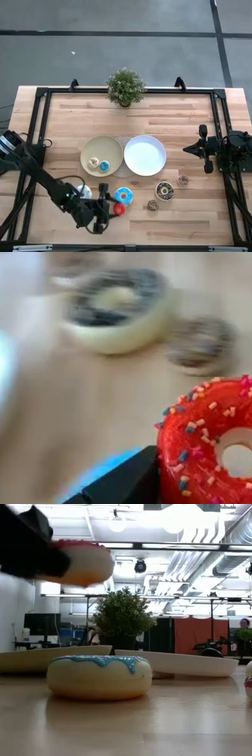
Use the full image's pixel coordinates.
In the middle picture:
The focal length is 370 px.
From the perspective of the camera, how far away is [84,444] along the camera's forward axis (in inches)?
9.70

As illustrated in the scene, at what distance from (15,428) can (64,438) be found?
0.041m

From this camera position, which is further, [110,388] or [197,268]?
[197,268]

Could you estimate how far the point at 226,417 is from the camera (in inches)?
3.76

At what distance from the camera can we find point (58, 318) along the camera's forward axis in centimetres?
36.3

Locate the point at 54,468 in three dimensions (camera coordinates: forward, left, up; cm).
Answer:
(24.0, 4.3, -5.7)

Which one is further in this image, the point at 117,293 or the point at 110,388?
the point at 117,293

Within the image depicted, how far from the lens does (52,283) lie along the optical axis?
414mm

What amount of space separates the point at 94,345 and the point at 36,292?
15.6 cm

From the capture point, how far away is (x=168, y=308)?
0.287m

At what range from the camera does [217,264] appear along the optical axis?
355 millimetres

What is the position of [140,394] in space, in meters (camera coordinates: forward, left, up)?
(0.263, -0.011, -0.012)

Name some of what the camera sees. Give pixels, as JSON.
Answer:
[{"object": "red donut", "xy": [241, 462]}]

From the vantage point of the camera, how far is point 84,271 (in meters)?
0.383

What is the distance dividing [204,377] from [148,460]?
172 mm

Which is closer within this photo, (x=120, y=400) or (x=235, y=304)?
(x=120, y=400)

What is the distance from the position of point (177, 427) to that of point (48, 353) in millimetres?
246

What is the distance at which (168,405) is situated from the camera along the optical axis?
0.247 m
